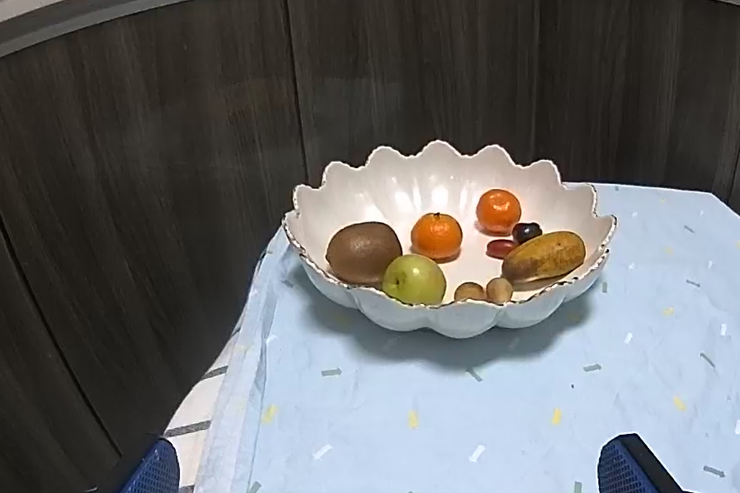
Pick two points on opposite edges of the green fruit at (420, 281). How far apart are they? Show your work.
Physical size ~ 4.8 cm
Edges: (385, 270), (445, 290)
Apparent size = sqrt((445 - 385)**2 + (290 - 270)**2) = 63 px
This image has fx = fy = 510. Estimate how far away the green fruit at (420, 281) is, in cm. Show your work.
Distance = focal length * physical size / apparent size = 510 * 4.8 / 63 = 38.9 cm
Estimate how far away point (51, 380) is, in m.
0.59
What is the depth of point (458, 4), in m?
0.67
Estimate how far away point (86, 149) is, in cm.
49.6
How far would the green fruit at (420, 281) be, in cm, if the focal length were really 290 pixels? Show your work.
Distance = focal length * physical size / apparent size = 290 * 4.8 / 63 = 22.1 cm
